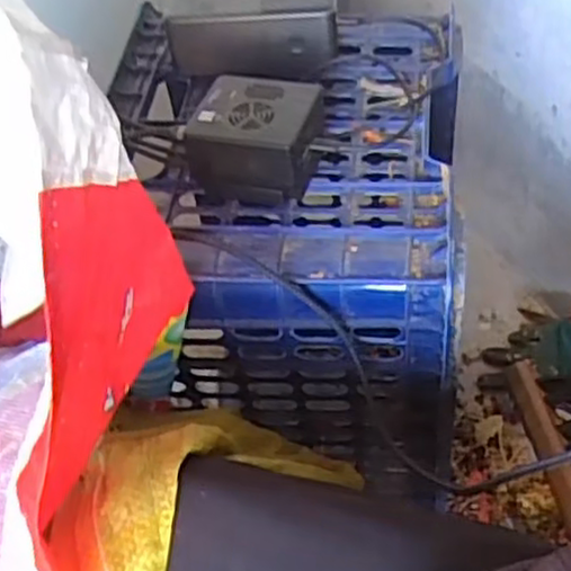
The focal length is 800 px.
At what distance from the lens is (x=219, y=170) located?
0.548 meters

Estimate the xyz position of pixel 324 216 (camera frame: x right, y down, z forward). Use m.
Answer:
(0.027, -0.046, 0.556)

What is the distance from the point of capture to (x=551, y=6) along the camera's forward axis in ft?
2.896

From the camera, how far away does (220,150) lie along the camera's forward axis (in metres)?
0.534

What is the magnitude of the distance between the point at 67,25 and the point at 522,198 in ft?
2.069

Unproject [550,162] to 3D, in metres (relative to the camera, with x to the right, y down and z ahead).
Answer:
(0.314, -0.144, 0.962)

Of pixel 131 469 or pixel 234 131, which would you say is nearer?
pixel 131 469

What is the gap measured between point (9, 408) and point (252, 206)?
0.208 metres

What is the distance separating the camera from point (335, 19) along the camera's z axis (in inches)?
24.51

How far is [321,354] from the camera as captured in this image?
1.874 feet

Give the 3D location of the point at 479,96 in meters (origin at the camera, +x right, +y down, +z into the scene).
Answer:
(0.249, -0.240, 1.049)

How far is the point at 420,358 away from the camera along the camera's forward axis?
0.562 meters

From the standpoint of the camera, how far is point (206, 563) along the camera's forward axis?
0.352 meters

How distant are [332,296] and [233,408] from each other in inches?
6.26

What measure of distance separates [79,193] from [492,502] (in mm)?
691

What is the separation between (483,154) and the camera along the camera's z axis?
1063mm

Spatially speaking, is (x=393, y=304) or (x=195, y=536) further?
(x=393, y=304)

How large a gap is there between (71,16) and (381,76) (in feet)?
1.974

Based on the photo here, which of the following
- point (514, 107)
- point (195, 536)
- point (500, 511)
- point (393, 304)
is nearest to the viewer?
point (195, 536)

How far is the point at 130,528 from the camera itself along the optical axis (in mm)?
360

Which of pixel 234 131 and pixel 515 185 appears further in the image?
pixel 515 185

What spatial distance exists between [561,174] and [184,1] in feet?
1.723

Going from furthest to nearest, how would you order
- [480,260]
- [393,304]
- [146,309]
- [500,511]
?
1. [480,260]
2. [500,511]
3. [393,304]
4. [146,309]
